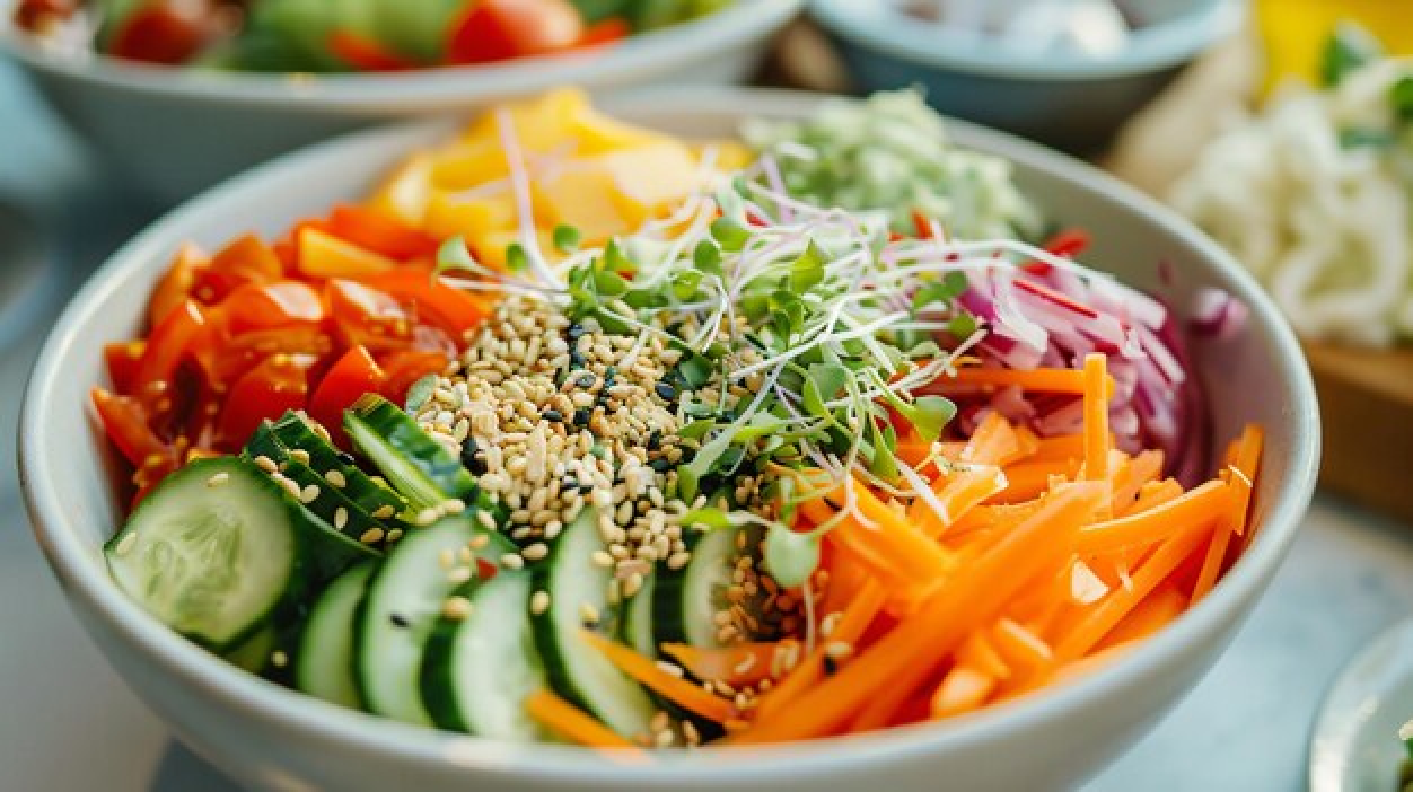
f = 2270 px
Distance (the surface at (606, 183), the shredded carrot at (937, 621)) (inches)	6
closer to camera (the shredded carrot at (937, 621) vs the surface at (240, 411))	shredded carrot at (937, 621)
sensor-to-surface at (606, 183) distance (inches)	19
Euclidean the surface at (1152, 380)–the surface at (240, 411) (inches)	7
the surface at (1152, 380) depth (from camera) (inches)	18
